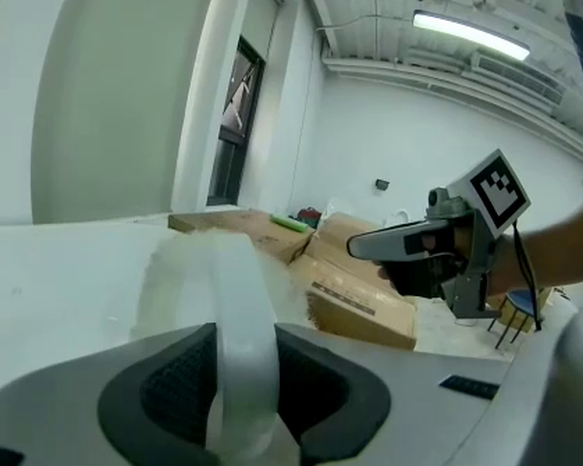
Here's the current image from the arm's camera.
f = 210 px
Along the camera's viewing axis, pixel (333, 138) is 289 centimeters out.
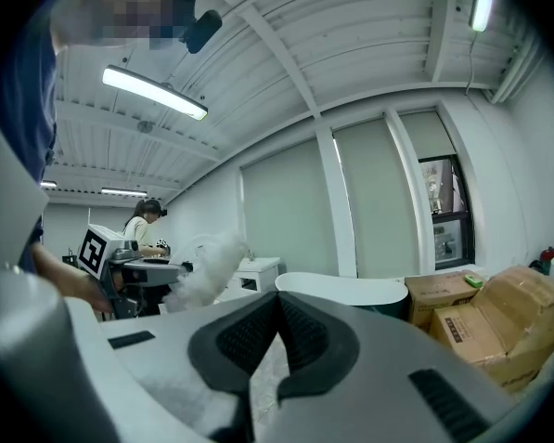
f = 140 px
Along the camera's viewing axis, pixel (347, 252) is 147 centimeters out.
